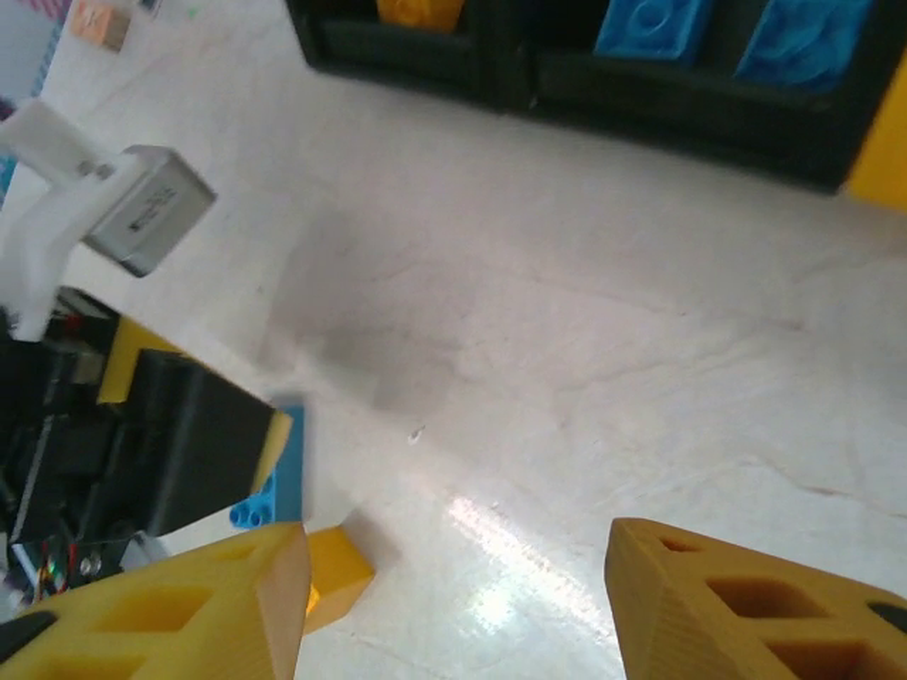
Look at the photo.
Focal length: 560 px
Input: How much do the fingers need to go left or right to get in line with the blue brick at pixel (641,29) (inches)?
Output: Should be 2.7 in to the right.
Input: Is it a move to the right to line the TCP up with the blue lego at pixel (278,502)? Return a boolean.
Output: false
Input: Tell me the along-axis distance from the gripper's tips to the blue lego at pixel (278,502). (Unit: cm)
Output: 14.8 cm ahead.
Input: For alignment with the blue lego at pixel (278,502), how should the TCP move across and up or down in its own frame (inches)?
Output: Shift 3.4 in to the left and 4.9 in down.
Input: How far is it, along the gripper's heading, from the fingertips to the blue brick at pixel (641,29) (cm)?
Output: 16.1 cm ahead.
